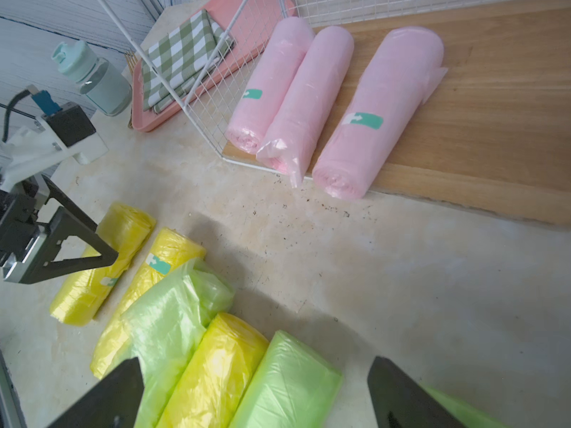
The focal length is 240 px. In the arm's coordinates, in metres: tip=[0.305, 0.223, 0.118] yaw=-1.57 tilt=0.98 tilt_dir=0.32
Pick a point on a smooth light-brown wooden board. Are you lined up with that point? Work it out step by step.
Smooth light-brown wooden board: at (496, 147)
Where the gripper would land if lowered straight down: (303, 359)
Offset right in the picture ≈ 0.144 m
Offset up in the picture ≈ 0.129 m
Picture right, in the arm's axes = (cos(yaw), sin(yaw)) = (cos(-1.57), sin(-1.57)) = (0.001, -1.000)
Picture up, in the arm's axes = (-sin(yaw), cos(yaw)) = (1.000, 0.001)
Move = offset right * picture right + offset up * picture up = 0.144 * (0.001, -1.000) + 0.129 * (1.000, 0.001) = (0.129, -0.144) m
Goal = tip + move = (0.305, 0.223) + (0.129, -0.144) = (0.434, 0.079) m
Length of the move = sqrt(0.129^2 + (-0.144)^2) = 0.193 m
Lined up (within 0.02 m)? 0.193 >= 0.02, so no
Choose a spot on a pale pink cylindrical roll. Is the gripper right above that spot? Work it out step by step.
Pale pink cylindrical roll: at (403, 73)
Where the gripper would land if lowered straight down: (303, 359)
Offset right in the picture ≈ 0.093 m
Offset up in the picture ≈ 0.177 m
Picture right, in the arm's axes = (cos(yaw), sin(yaw)) = (cos(-1.57), sin(-1.57)) = (0.001, -1.000)
Picture up, in the arm's axes = (-sin(yaw), cos(yaw)) = (1.000, 0.001)
Move = offset right * picture right + offset up * picture up = 0.093 * (0.001, -1.000) + 0.177 * (1.000, 0.001) = (0.177, -0.093) m
Goal = tip + move = (0.305, 0.223) + (0.177, -0.093) = (0.482, 0.130) m
Length of the move = sqrt(0.177^2 + (-0.093)^2) = 0.200 m
Lined up (within 0.02 m)? 0.200 >= 0.02, so no
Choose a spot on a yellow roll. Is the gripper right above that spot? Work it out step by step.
Yellow roll: at (125, 226)
Where the gripper would land if lowered straight down: (303, 359)
Offset right in the picture ≈ -0.198 m
Offset up in the picture ≈ 0.123 m
Picture right, in the arm's axes = (cos(yaw), sin(yaw)) = (cos(-1.57), sin(-1.57)) = (0.001, -1.000)
Picture up, in the arm's axes = (-sin(yaw), cos(yaw)) = (1.000, 0.001)
Move = offset right * picture right + offset up * picture up = -0.198 * (0.001, -1.000) + 0.123 * (1.000, 0.001) = (0.123, 0.198) m
Goal = tip + move = (0.305, 0.223) + (0.123, 0.198) = (0.428, 0.421) m
Length of the move = sqrt(0.123^2 + 0.198^2) = 0.233 m
Lined up (within 0.02 m)? 0.233 >= 0.02, so no
